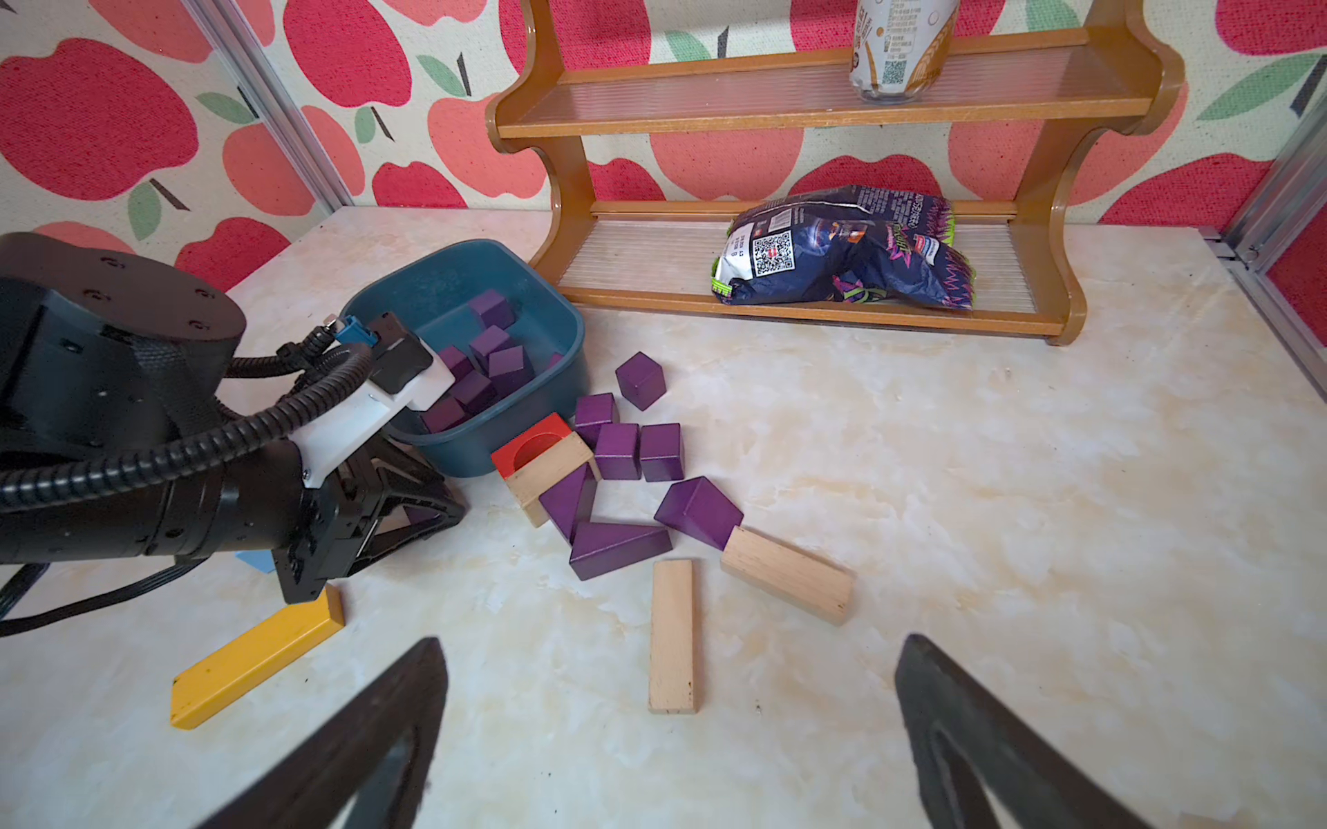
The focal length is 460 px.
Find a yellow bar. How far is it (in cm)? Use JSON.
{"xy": [246, 663], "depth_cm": 28.5}
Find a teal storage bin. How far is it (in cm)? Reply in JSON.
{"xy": [430, 289], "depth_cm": 48.1}
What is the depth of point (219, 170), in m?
0.631
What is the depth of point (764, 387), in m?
0.393
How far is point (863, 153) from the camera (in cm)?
52.7
